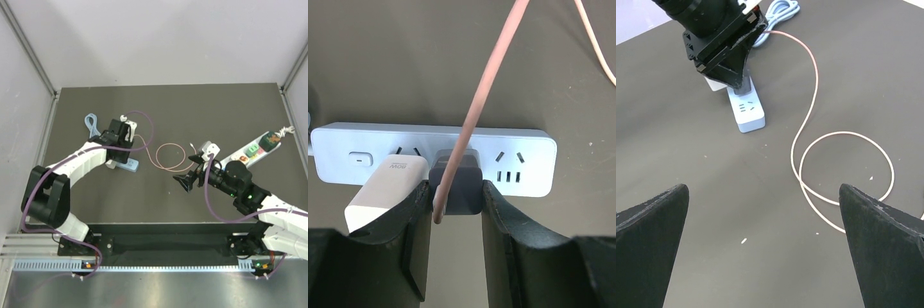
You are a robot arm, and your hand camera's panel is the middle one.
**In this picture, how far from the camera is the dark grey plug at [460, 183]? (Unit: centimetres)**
13.1

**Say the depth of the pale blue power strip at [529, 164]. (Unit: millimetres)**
167

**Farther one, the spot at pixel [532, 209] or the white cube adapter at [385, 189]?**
spot at pixel [532, 209]

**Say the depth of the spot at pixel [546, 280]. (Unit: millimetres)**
50

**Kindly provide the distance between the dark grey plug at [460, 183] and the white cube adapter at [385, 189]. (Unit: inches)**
1.6

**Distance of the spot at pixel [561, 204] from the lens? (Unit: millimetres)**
205

